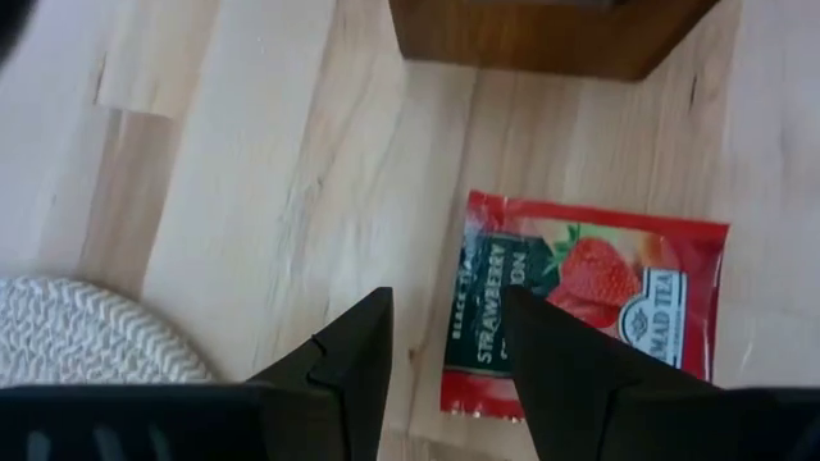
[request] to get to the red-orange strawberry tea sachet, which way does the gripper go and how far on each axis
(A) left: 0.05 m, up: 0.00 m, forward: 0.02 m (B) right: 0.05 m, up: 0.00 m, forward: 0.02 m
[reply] (B)
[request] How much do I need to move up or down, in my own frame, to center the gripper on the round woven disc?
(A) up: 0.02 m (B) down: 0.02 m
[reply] (B)
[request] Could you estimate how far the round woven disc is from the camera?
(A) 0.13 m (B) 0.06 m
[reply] (A)
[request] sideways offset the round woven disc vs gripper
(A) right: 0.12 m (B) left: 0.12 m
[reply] (B)
